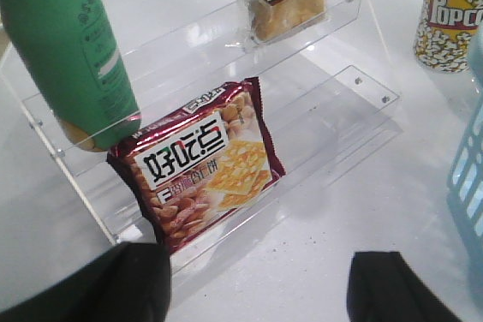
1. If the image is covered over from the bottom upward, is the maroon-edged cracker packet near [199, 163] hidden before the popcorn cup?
yes
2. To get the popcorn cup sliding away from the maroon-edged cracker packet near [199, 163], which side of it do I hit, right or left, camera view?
left
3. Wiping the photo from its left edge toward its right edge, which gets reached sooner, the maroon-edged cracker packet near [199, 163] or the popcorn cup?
the maroon-edged cracker packet
